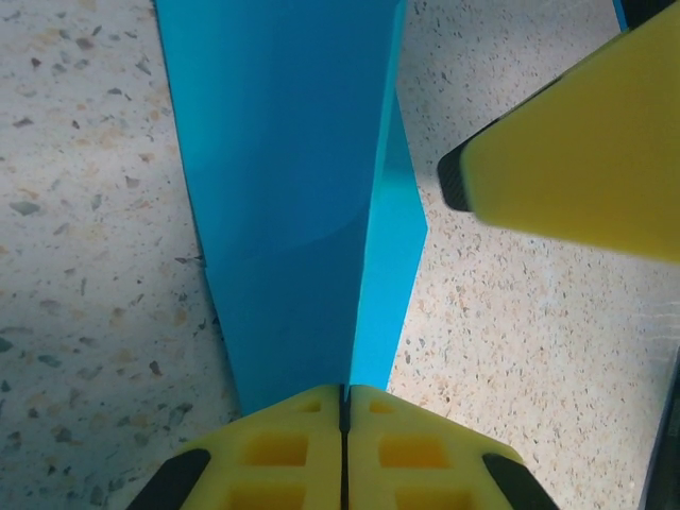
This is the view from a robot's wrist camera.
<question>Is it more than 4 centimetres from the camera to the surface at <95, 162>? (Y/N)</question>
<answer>Y</answer>
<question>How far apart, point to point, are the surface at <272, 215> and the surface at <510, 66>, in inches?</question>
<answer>~8.2 inches</answer>
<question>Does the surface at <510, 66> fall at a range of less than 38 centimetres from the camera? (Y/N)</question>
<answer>Y</answer>
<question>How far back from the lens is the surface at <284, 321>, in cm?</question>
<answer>~10.2 centimetres</answer>
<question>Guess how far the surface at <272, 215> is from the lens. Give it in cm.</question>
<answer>~10.7 centimetres</answer>
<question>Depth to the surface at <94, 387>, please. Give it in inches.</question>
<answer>~3.3 inches</answer>
